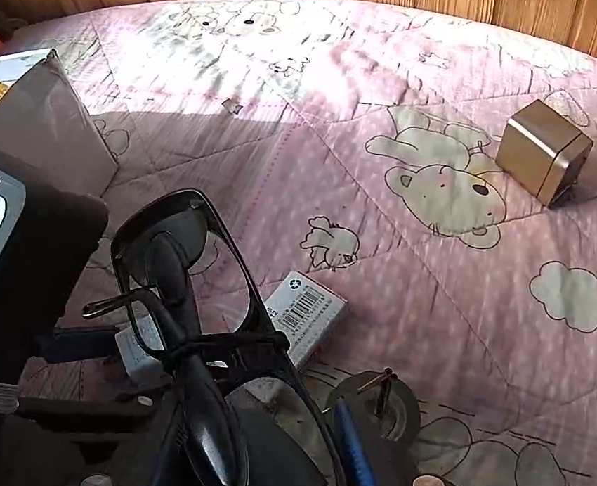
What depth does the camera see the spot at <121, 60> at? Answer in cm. 42.6 centimeters
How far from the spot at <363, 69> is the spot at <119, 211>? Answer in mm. 234 millimeters
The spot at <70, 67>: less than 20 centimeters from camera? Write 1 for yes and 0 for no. 0
